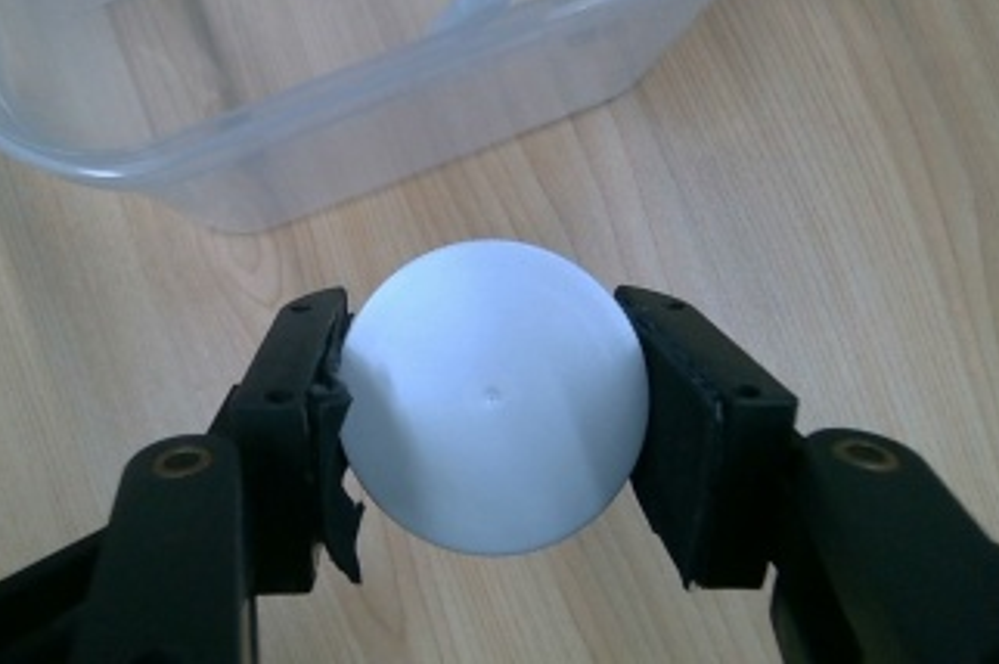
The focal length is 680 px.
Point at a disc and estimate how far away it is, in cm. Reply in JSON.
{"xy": [494, 380], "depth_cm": 8.4}
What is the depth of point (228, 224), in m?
0.209
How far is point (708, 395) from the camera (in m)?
0.072
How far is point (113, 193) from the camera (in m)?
0.225
